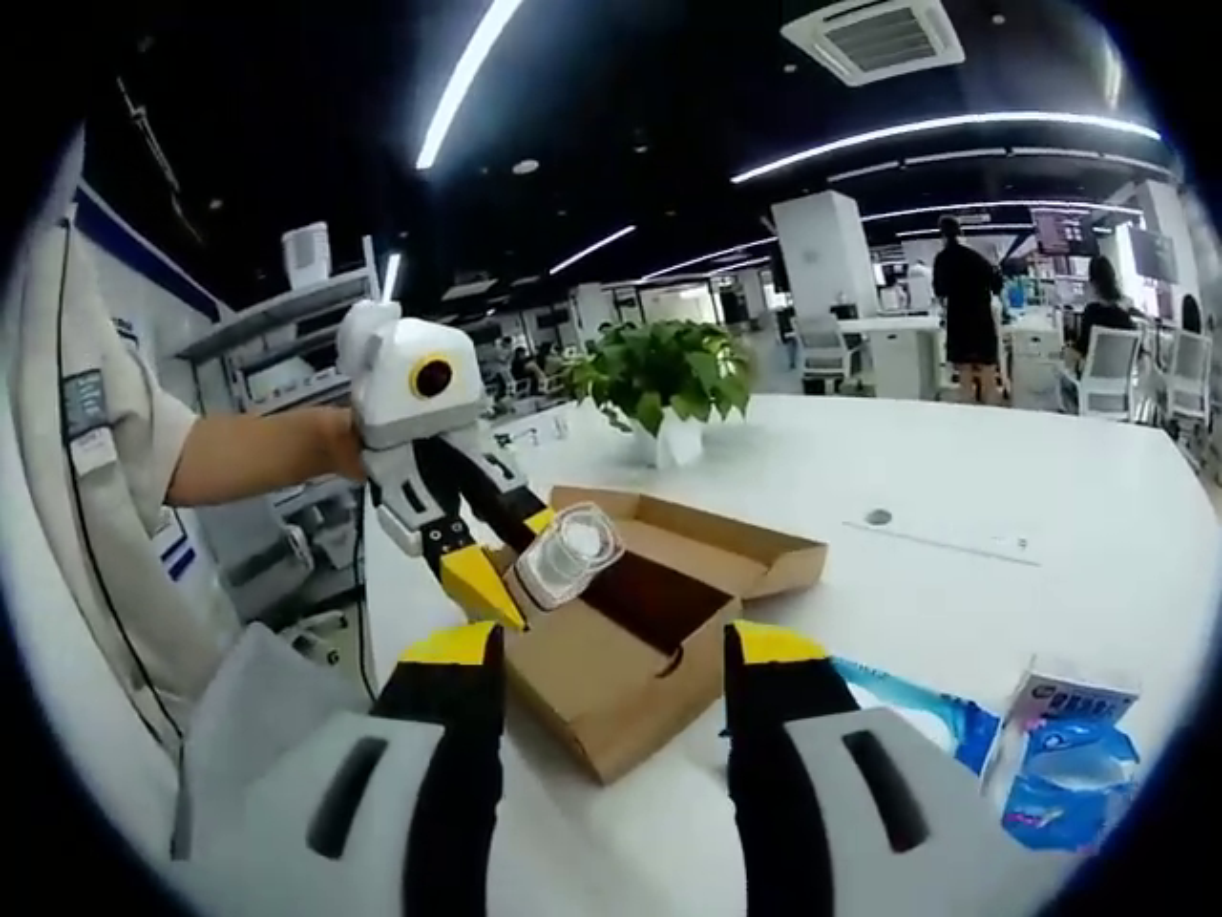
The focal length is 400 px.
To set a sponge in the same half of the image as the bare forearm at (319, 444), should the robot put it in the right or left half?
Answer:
left
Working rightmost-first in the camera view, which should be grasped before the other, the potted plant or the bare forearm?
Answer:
the potted plant
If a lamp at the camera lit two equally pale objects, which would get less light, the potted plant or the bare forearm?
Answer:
the potted plant
